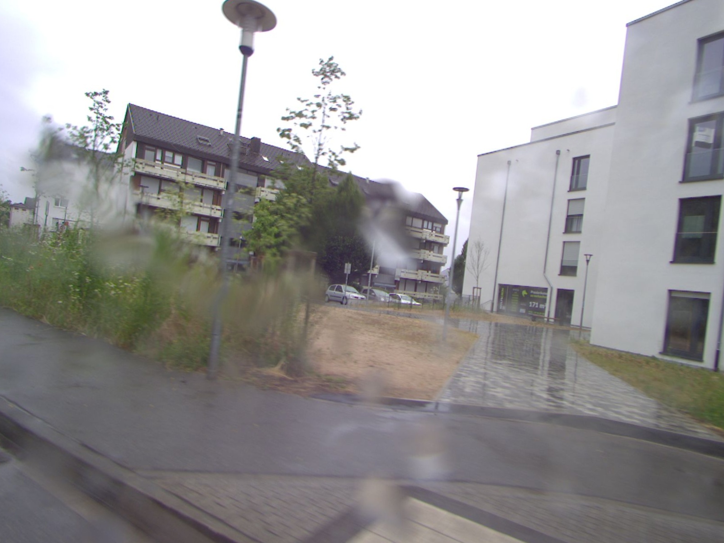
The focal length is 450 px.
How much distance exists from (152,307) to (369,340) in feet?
20.9

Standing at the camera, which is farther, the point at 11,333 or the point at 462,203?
the point at 462,203

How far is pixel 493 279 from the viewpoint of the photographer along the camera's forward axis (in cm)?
3745

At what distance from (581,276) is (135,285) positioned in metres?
30.2

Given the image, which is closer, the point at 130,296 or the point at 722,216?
the point at 130,296

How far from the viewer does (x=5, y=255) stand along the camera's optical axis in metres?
9.83

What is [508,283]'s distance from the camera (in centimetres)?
3609

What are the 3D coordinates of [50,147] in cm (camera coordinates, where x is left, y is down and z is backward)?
(1278, -489, -1830)

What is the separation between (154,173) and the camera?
40.6 metres

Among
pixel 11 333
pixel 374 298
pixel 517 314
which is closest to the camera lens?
pixel 11 333

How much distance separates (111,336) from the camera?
6421mm

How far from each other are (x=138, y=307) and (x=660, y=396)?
31.1 feet

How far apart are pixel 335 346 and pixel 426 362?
198 cm

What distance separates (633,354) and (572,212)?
16758 millimetres

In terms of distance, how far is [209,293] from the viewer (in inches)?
261

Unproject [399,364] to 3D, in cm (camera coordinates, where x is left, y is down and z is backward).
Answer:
(-73, 172, -857)

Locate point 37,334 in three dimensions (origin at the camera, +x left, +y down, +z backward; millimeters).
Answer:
(4551, 849, -6181)

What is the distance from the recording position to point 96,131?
1240 centimetres

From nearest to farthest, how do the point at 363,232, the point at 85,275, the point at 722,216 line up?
the point at 85,275 < the point at 722,216 < the point at 363,232

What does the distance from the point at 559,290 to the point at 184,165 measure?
1377 inches

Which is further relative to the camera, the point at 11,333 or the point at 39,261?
the point at 39,261

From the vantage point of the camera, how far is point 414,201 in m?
64.5

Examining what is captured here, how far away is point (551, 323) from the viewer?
3023 cm
